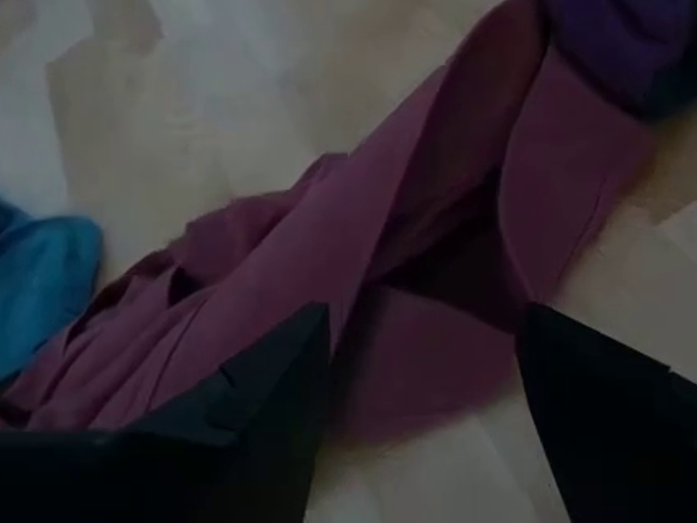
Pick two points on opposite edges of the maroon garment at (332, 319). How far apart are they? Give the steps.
Physical size ≈ 9.8 cm
Edge pixels: (246, 198), (410, 430)
Apparent size = √((410 - 246)² + (430 - 198)²) = 284 px
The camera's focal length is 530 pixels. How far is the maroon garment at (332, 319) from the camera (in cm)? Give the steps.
Depth = focal length × physical size / apparent size = 530 × 9.8 / 284 = 18.3 cm
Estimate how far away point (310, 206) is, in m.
0.16
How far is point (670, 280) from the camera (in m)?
0.17
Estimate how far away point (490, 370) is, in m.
0.17
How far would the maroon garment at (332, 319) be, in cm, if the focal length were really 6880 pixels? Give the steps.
Depth = focal length × physical size / apparent size = 6880 × 9.8 / 284 = 237.4 cm
